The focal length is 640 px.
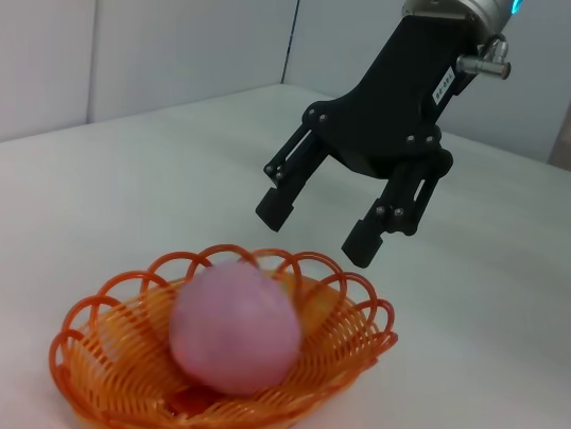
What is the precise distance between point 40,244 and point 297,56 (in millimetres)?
509

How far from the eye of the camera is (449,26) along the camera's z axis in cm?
31.2

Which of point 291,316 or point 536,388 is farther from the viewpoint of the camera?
point 536,388

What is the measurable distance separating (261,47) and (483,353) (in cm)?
49.7

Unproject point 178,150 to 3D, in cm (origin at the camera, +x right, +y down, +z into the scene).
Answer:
(-9.4, -5.7, 56.6)

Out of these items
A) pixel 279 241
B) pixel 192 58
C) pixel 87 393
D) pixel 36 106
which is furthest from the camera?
pixel 192 58

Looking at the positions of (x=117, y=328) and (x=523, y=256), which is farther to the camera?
(x=523, y=256)

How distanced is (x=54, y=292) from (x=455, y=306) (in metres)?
0.239

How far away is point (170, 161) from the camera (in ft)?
1.764

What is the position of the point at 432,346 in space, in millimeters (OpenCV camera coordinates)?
(82, 74, 365)

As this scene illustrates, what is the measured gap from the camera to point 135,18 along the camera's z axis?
22.45 inches

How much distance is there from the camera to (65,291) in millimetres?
348

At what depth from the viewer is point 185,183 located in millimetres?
506

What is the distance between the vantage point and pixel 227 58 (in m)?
0.712

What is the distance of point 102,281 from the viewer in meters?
0.363

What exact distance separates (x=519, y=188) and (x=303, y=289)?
37.6 centimetres

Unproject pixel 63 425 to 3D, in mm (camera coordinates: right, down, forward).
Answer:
(-90, 86, 266)

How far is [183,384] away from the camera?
0.293m

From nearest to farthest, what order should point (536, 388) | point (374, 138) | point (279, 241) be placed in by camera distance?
point (374, 138), point (536, 388), point (279, 241)

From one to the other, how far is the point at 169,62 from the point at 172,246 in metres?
0.280

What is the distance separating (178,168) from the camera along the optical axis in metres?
0.530

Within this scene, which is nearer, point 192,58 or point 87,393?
point 87,393

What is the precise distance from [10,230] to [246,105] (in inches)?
14.89
